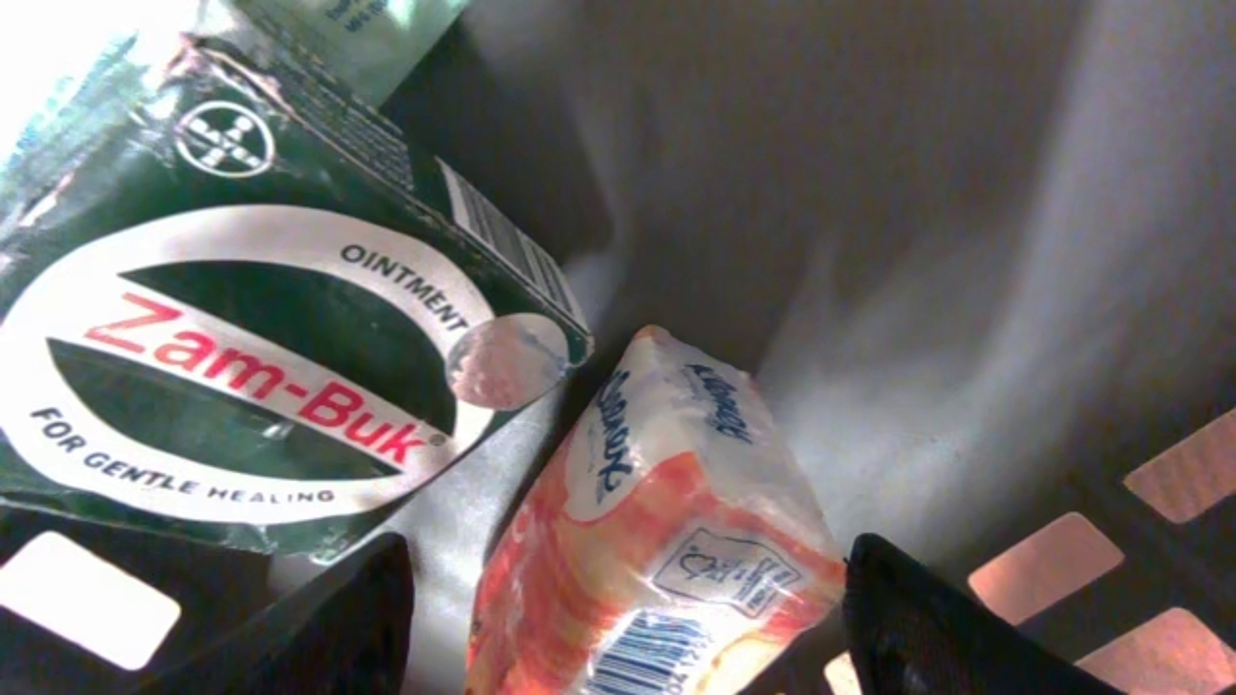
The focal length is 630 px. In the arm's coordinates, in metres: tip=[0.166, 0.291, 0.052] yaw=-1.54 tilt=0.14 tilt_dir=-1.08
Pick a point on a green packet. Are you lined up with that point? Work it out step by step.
Green packet: at (290, 317)
Spot straight below the gripper: (616, 570)
Offset right in the picture ≈ -0.038 m
Offset up in the picture ≈ 0.042 m
Picture right, in the arm's axes = (cos(yaw), sin(yaw)) = (cos(-1.54), sin(-1.54)) = (0.031, -1.000)
Picture up, in the arm's axes = (-sin(yaw), cos(yaw)) = (1.000, 0.031)
Move = offset right × picture right + offset up × picture up = -0.038 × (0.031, -1.000) + 0.042 × (1.000, 0.031) = (0.041, 0.039) m
New position = tip + move = (0.166, 0.291) + (0.041, 0.039) = (0.207, 0.330) m
Distance to move = √(0.041² + 0.039²) = 0.057 m
Lined up (within 0.02 m)? 0.057 ≥ 0.02, so no
